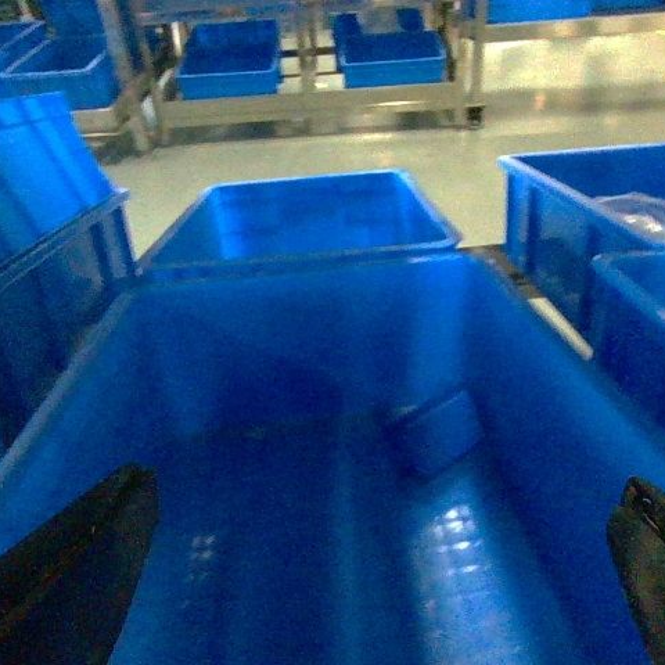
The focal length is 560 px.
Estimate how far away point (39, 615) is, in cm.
6.9
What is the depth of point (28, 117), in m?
0.71
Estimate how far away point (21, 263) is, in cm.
58.0
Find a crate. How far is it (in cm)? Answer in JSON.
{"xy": [294, 222], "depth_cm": 92.5}
